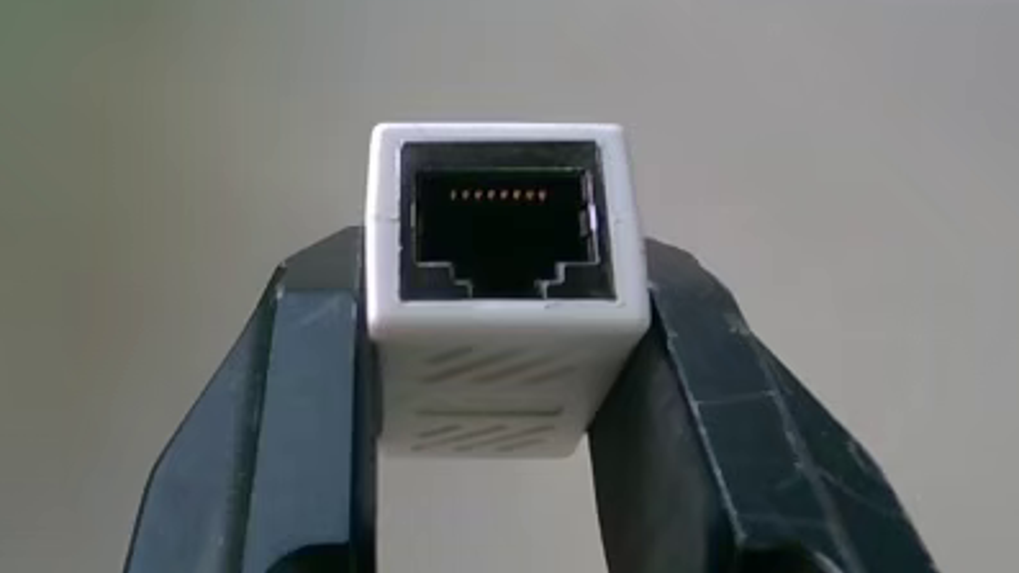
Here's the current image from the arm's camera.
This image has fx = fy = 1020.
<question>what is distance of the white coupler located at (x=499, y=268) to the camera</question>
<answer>8.0 centimetres from the camera.</answer>
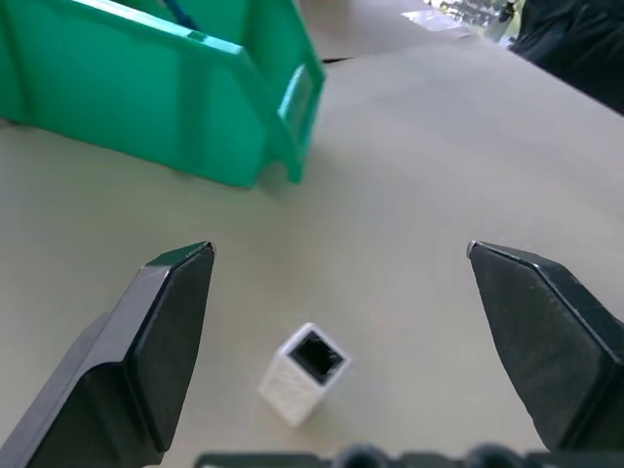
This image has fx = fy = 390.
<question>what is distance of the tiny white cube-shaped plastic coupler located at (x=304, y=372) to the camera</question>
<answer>12.2 centimetres from the camera.</answer>
